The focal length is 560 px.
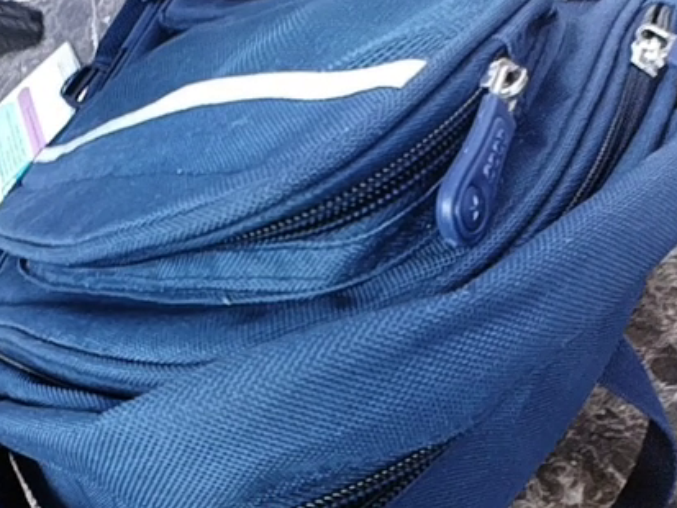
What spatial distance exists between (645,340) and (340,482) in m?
0.183

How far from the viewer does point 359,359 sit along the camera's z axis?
93 millimetres

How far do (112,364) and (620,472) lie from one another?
203mm

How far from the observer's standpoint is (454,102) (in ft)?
0.394

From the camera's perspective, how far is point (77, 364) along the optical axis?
125mm

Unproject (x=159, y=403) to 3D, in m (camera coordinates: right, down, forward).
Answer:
(-0.032, 0.027, 0.094)

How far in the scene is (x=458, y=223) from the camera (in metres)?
0.106

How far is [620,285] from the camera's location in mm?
109

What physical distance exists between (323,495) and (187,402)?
0.032m

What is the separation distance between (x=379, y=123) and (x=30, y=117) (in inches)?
15.72

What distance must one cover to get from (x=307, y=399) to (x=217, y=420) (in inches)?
0.63

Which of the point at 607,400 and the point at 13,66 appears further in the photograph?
the point at 13,66

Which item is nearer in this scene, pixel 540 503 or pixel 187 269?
pixel 187 269

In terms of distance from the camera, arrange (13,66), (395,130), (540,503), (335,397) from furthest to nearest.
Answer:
(13,66) > (540,503) > (395,130) > (335,397)

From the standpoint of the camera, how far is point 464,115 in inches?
4.77

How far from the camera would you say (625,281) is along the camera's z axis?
4.31 inches

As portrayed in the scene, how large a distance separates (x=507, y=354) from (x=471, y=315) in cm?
1.1

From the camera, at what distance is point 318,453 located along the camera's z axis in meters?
0.092

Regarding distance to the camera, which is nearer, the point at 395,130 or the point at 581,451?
the point at 395,130

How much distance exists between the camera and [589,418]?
21.7cm

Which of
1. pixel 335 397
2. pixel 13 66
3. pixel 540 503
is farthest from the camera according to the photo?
pixel 13 66

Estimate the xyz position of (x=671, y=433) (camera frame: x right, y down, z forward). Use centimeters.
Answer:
(14.4, 7.1, 20.3)

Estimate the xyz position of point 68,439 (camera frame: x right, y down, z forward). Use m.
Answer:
(-0.056, 0.038, 0.102)
